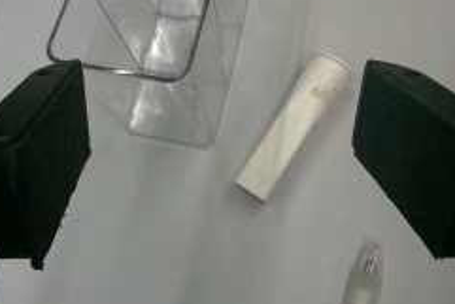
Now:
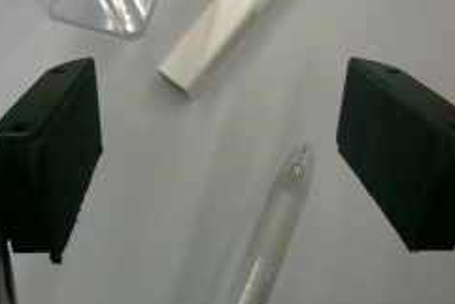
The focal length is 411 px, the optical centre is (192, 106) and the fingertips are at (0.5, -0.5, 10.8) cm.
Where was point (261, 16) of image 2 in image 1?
[318, 121]
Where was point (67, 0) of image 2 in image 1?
[141, 115]
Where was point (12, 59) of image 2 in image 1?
[95, 171]
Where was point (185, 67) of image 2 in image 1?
[261, 179]
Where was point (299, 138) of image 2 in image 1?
[367, 235]
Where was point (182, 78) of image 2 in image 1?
[258, 189]
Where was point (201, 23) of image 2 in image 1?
[269, 138]
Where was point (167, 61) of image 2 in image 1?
[243, 174]
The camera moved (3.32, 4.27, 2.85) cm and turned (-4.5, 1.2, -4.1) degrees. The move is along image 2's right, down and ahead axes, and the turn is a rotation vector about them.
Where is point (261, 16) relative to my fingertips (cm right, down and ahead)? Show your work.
Same point in image 1: (318, 121)
Lens distortion: small
With the camera's turn undone = (318, 121) rotated by (4.5, -1.2, 4.1) degrees = (308, 97)
Parallax in y = 97 - 16 = 81 px
Pixels from centre = 97 - 106 = -9 px
Depth = (focal length * move down - pixels from centre * move ahead) / parallax = (411 * 4.27 - (-9) * 2.85) / 81 = (1754.97 - (-25.65)) / 81 = 1780.62 / 81 = 22.0 cm
Right of the camera = (x - centre x) * depth / focal length = (261 - 192) * 22.0 / 411 = 3.7 cm
Down from the camera = (y - centre y) * depth / focal length = (16 - 106) * 22.0 / 411 = -4.8 cm
Offset = (right, down, depth) - fingertips = (3.7, -4.8, 22.0) - (0.5, -0.5, 10.8) = (3.2, -4.3, 11.2) cm
Between the fingers? no
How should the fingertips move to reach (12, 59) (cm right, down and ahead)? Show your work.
Same point in image 1: (95, 171)
Lens distortion: small
With the camera's turn undone = (95, 171) rotated by (4.5, -1.2, 4.1) degrees = (84, 131)
Parallax in x = 84 - 12 = 72 px
Pixels from centre = 84 - 192 = -108 px
Depth = (focal length * move right - pixels from centre * move ahead) / parallax = (411 * 3.32 - (-108) * 2.85) / 72 = (1364.52 - (-307.8)) / 72 = 1672.32 / 72 = 23.2 cm
Right of the camera = (x - centre x) * depth / focal length = (12 - 192) * 23.2 / 411 = -10.2 cm
Down from the camera = (y - centre y) * depth / focal length = (59 - 106) * 23.2 / 411 = -2.7 cm
Offset = (right, down, depth) - fingertips = (-10.2, -2.7, 23.2) - (0.5, -0.5, 10.8) = (-10.7, -2.2, 12.4) cm
Between the fingers? no
